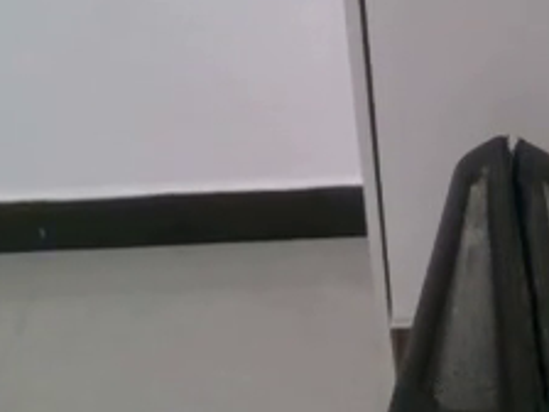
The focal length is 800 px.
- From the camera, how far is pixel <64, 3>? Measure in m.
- Close to 0.673 m.
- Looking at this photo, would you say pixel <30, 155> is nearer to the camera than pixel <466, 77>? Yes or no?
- No
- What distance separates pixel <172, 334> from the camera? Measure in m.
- Somewhere near 0.734 m.
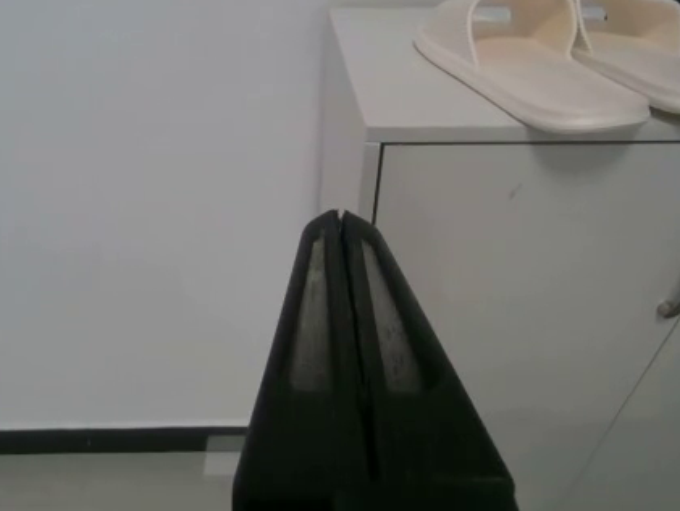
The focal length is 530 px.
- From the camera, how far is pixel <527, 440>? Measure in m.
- Close to 0.437 m.
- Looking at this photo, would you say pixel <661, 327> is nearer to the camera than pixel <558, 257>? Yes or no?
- No
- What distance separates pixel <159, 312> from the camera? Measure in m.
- Somewhere near 0.610 m.
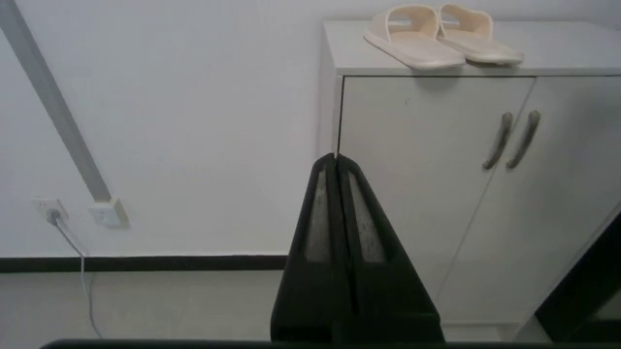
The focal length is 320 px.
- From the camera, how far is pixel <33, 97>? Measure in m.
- Close to 0.561 m.
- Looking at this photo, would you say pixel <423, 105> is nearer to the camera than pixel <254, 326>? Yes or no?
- Yes
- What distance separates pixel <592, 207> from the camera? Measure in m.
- Somewhere near 0.473 m.
